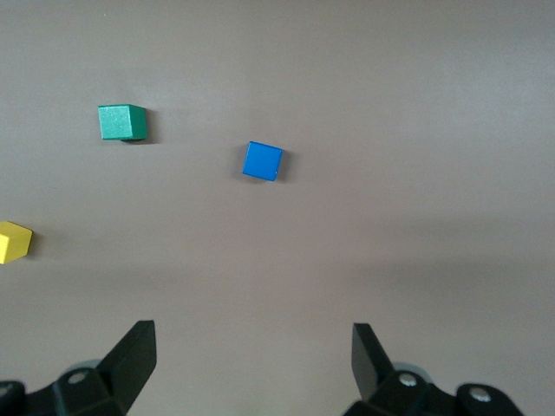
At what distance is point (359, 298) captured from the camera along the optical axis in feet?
1.889

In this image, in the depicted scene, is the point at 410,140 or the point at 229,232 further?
the point at 229,232

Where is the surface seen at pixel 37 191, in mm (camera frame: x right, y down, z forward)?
(-417, -30, 572)

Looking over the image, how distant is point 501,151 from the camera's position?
521 mm

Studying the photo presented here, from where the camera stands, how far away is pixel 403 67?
19.98 inches

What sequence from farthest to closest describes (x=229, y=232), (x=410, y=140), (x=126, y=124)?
(x=229, y=232), (x=410, y=140), (x=126, y=124)

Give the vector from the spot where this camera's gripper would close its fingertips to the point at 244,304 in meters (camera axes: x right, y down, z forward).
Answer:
(-0.052, 0.108, 0.425)

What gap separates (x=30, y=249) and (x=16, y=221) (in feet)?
0.177

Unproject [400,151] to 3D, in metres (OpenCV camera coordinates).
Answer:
(0.191, -0.092, 0.530)

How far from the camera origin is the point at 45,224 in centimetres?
58.2

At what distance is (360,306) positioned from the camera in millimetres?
578

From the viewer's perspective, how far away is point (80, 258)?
59.0 centimetres

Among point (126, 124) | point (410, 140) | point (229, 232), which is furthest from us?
point (229, 232)

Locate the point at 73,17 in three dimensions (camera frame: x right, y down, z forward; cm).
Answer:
(-32.3, -30.0, 52.0)

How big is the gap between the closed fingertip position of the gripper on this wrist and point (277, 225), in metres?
0.399

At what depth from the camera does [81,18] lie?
52.0 centimetres

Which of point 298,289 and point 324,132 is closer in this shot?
point 324,132

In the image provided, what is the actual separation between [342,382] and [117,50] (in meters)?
0.681

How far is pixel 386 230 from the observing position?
553 millimetres

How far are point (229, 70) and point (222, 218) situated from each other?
0.237m

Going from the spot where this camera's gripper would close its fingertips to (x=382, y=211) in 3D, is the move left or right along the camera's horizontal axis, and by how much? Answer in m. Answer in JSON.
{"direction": "right", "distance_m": 0.179}

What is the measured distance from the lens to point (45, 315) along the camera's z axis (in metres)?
0.613

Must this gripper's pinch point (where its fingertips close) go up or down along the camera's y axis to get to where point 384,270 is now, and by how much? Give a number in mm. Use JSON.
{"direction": "down", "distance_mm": 44}

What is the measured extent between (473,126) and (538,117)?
98 mm

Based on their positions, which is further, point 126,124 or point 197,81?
point 197,81

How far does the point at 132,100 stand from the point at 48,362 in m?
0.516

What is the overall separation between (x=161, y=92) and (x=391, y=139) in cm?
37.2
